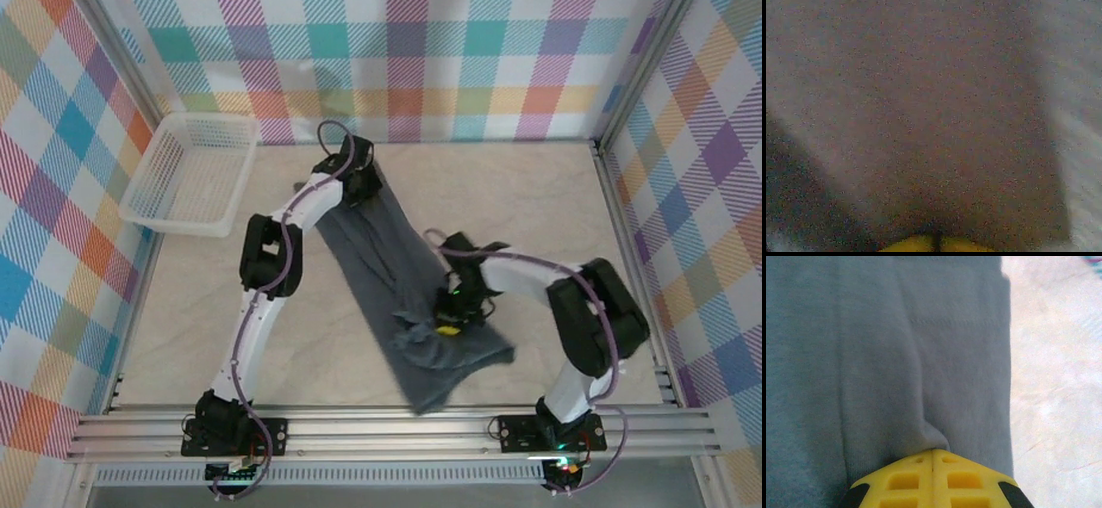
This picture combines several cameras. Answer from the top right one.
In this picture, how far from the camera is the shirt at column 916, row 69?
That's 6.3 cm.
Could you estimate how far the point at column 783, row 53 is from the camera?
I'd estimate 6.9 cm.
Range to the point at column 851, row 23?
6.1 cm, roughly.
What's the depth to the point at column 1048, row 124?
It's about 6.2 cm away.
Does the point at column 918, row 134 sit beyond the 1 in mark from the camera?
Yes
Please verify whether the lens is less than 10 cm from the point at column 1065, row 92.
Yes
